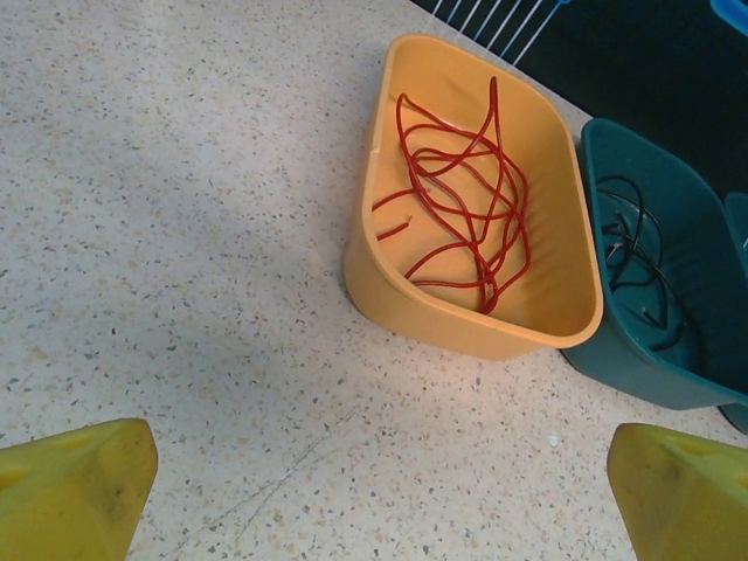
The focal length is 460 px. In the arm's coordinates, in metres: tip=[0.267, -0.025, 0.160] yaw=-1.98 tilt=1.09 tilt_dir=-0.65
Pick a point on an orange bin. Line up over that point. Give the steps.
Orange bin: pixel (552, 309)
Spot straight below the gripper: (245, 510)
Gap right in the image: about 0.179 m
Gap up in the image: about 0.130 m
Image right, in the arm's axes = (cos(yaw), sin(yaw)) = (cos(-1.98), sin(-1.98)) = (-0.398, -0.917)
Image up, in the arm's axes = (-sin(yaw), cos(yaw)) = (0.917, -0.398)
Move = gap right * image right + gap up * image up = 0.179 * (-0.398, -0.917) + 0.130 * (0.917, -0.398) = (0.048, -0.216) m
Goal = tip + move = (0.267, -0.025) + (0.048, -0.216) = (0.315, -0.241) m
Distance to move = sqrt(0.048^2 + (-0.216)^2) = 0.221 m
Lined up to begin with (within 0.02 m)? 0.221 >= 0.02, so no
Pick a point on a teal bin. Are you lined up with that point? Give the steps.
Teal bin: pixel (669, 345)
Spot straight below the gripper: (245, 510)
Gap right in the image: about 0.329 m
Gap up in the image: about 0.142 m
Image right, in the arm's axes = (cos(yaw), sin(yaw)) = (cos(-1.98), sin(-1.98)) = (-0.398, -0.917)
Image up, in the arm's axes = (-sin(yaw), cos(yaw)) = (0.917, -0.398)
Move = gap right * image right + gap up * image up = 0.329 * (-0.398, -0.917) + 0.142 * (0.917, -0.398) = (-0.001, -0.358) m
Goal = tip + move = (0.267, -0.025) + (-0.001, -0.358) = (0.266, -0.383) m
Distance to move = sqrt((-0.001)^2 + (-0.358)^2) = 0.358 m
Lined up (within 0.02 m)? 0.358 >= 0.02, so no
